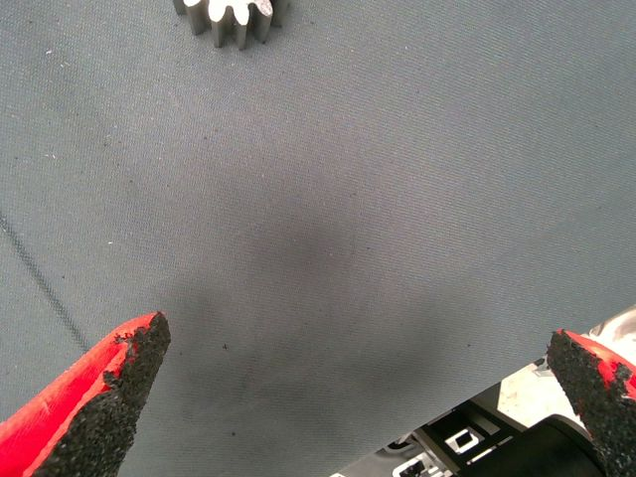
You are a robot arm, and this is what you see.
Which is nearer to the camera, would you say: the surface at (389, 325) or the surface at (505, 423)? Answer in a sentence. The nearer to the camera, of the surface at (389, 325) and the surface at (505, 423), is the surface at (389, 325).
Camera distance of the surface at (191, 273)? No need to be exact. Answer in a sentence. The surface at (191, 273) has a depth from the camera of 6 inches.
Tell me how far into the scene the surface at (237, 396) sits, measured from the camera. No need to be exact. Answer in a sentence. Relative to the camera, the surface at (237, 396) sits at a depth of 6 inches.
